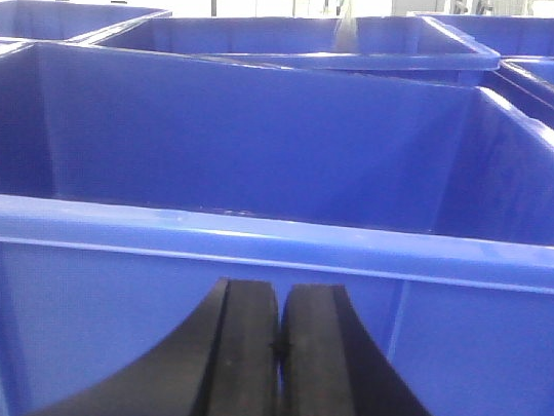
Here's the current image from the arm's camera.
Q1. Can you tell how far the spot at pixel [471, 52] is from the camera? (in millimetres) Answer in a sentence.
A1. Looking through the camera, the spot at pixel [471, 52] is about 609 mm away.

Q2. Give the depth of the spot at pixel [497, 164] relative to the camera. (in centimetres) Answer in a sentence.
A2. In camera coordinates, the spot at pixel [497, 164] has a depth of 43.4 cm.

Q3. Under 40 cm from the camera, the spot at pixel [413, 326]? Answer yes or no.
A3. yes

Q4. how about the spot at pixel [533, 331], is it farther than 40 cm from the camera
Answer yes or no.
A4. no

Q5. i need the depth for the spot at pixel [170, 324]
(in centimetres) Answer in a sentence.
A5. From where the picture was taken, the spot at pixel [170, 324] is about 25.5 cm away.

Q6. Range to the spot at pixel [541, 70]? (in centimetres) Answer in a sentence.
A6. From where the picture was taken, the spot at pixel [541, 70] is about 66.0 cm away.

